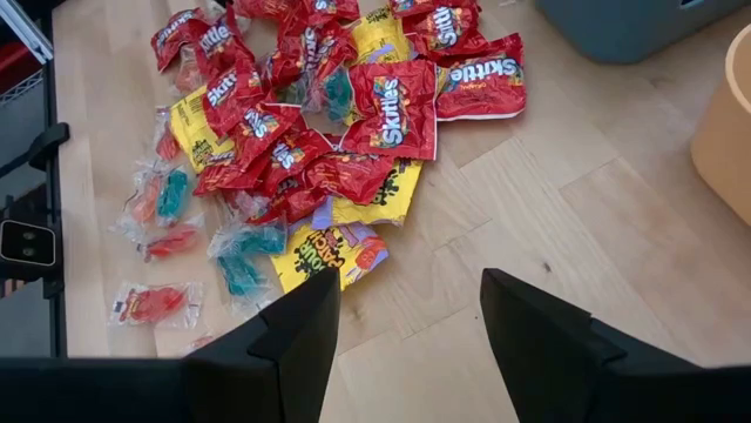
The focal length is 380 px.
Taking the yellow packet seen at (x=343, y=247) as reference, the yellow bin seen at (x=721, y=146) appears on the right side in the photo.
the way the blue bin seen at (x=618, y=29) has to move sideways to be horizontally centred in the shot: left.
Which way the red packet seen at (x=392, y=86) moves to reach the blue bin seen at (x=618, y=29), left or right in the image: right.
